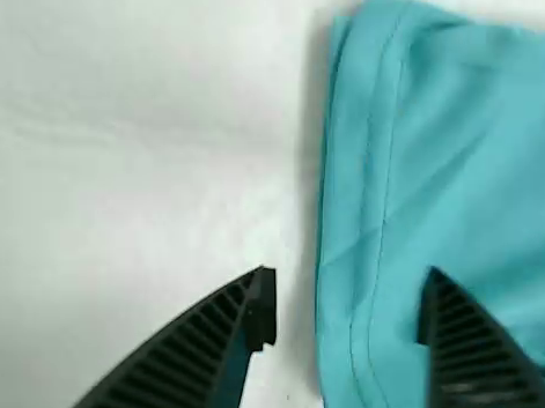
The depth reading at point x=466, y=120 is 0.171 meters.
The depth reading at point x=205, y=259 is 0.188 meters.
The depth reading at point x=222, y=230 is 0.186 meters.
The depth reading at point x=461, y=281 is 0.176 meters.
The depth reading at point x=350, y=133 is 0.173 meters.
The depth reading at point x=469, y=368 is 0.092 meters.
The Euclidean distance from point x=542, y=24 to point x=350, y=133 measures 0.070 meters.
